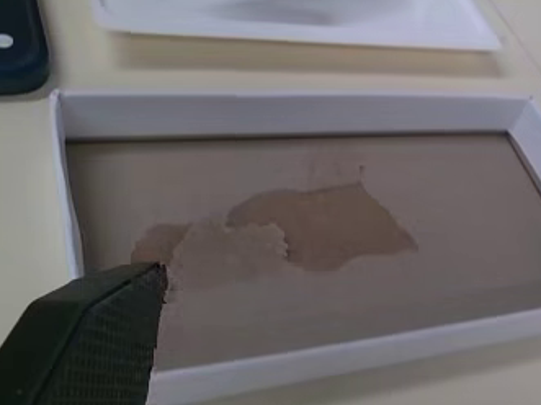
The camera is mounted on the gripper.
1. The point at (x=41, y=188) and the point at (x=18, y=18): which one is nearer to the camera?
the point at (x=41, y=188)
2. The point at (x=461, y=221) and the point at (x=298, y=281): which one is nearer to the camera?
the point at (x=298, y=281)
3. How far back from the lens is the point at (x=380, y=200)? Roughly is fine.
9 in
